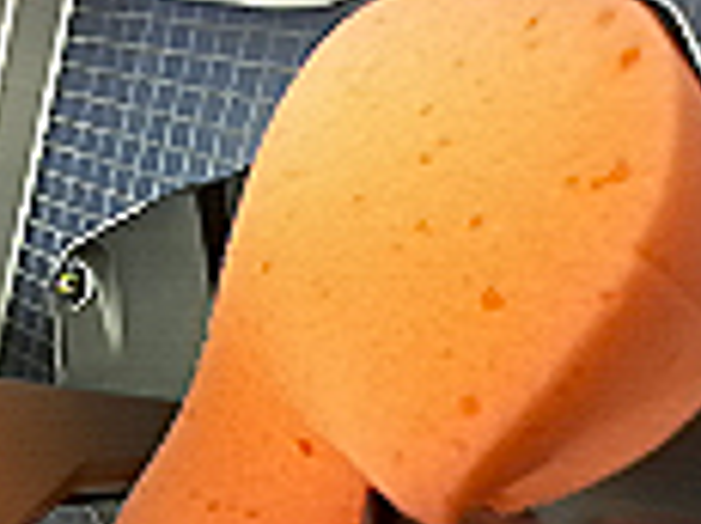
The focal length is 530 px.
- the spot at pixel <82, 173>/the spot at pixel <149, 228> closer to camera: The spot at pixel <149, 228>.
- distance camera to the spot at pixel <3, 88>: 891 millimeters.
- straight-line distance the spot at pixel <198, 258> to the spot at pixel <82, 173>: 560 millimeters.
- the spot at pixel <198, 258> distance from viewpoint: 522 millimeters.
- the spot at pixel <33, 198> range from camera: 988 millimeters.
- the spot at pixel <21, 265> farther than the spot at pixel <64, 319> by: 408 millimeters.
